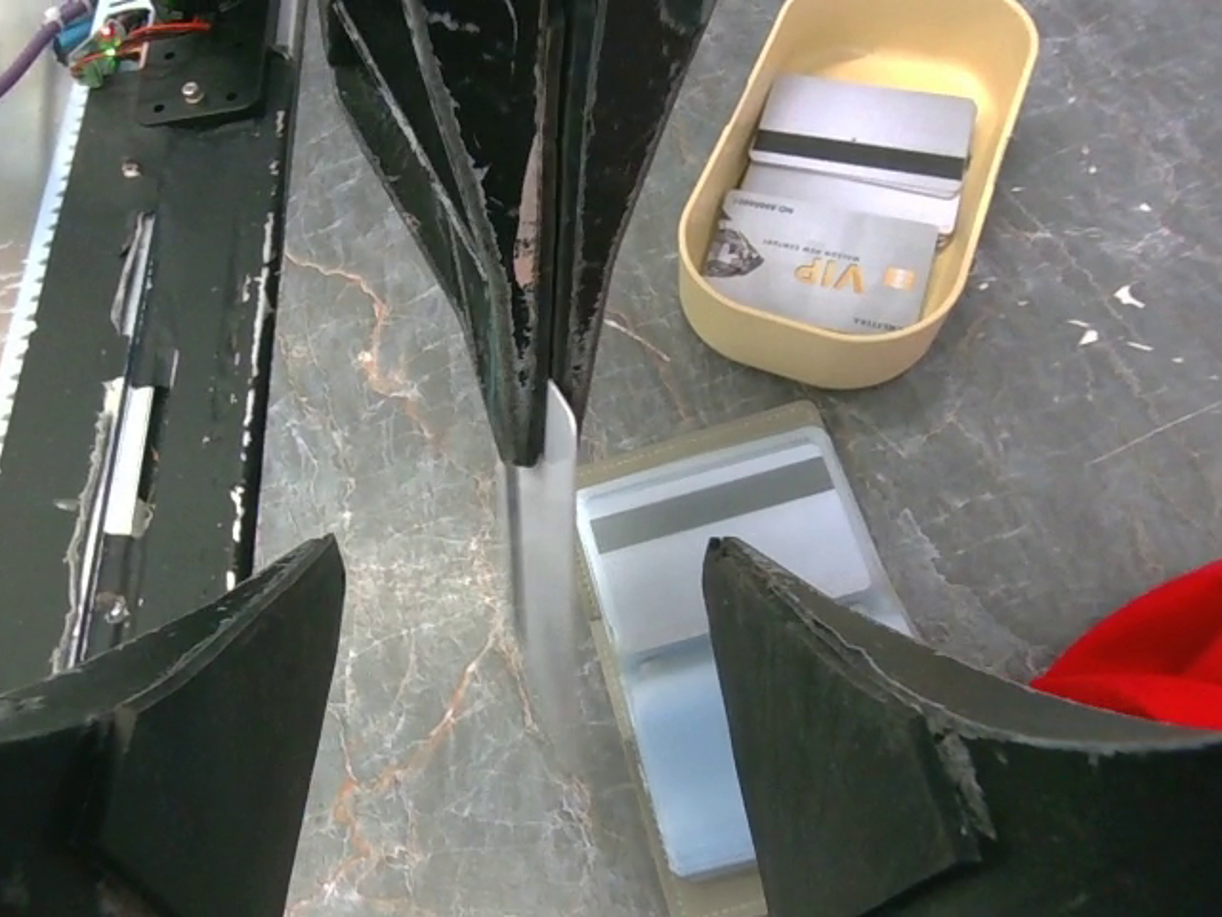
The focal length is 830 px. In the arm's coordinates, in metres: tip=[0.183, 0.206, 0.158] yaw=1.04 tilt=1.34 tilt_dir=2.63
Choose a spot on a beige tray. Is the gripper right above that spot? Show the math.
Beige tray: pixel (942, 46)
Spot straight below the gripper: (573, 699)
Gap right in the picture ≈ 0.173 m
Gap up in the picture ≈ 0.274 m
Picture right, in the arm's axes = (cos(yaw), sin(yaw)) = (cos(1.04), sin(1.04)) = (0.506, 0.862)
Picture up, in the arm's axes = (-sin(yaw), cos(yaw)) = (-0.862, 0.506)
Move = gap right × picture right + gap up × picture up = 0.173 × (0.506, 0.862) + 0.274 × (-0.862, 0.506) = (-0.149, 0.288) m
Goal = tip + move = (0.183, 0.206) + (-0.149, 0.288) = (0.034, 0.494) m
Length of the move = √((-0.149)² + 0.288²) = 0.324 m
Lined up (within 0.02 m)? 0.324 ≥ 0.02, so no
